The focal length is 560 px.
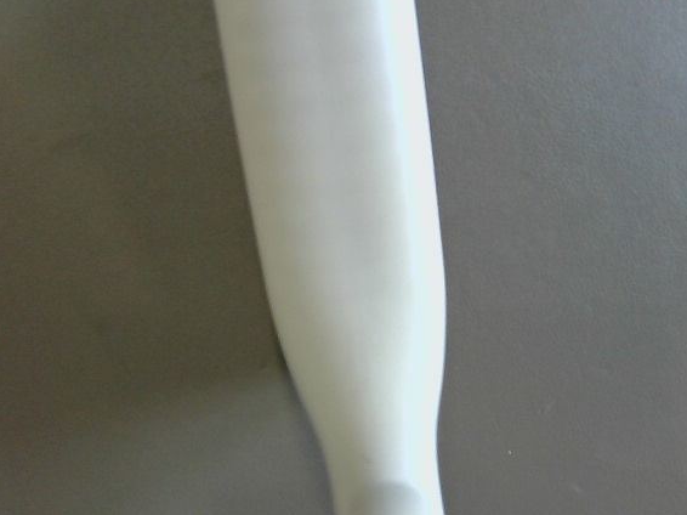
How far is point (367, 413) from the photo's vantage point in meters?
0.112

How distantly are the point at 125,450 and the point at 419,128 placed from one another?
0.141 meters

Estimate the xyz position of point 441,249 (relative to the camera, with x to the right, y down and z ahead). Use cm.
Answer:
(3.1, -0.2, 17.6)

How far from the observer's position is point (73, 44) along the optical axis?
6.65 inches

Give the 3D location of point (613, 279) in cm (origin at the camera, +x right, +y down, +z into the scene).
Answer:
(8.5, 0.7, 17.7)

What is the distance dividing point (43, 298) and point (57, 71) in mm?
70

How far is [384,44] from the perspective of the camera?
0.380 feet

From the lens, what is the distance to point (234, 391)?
182 mm

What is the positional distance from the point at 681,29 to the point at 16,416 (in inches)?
9.49

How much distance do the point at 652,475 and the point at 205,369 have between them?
15.2 cm

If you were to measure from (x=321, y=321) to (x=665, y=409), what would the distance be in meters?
0.135

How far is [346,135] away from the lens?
11.2cm

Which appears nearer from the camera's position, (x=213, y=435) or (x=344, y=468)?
(x=344, y=468)

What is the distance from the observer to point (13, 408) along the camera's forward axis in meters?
0.183

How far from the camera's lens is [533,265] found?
6.96 inches

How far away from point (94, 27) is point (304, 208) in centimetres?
10.4

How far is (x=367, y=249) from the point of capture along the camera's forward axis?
0.111 metres

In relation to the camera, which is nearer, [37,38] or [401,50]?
[401,50]

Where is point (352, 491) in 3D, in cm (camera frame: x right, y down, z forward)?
(0.2, 4.8, 11.4)

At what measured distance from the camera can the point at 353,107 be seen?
112 millimetres
